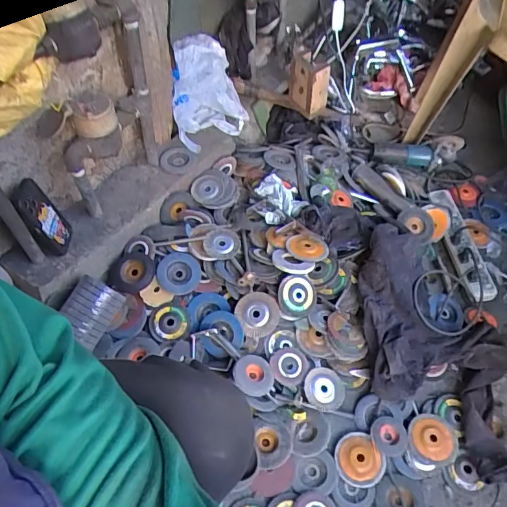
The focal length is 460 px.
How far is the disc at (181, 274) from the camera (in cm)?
103.2
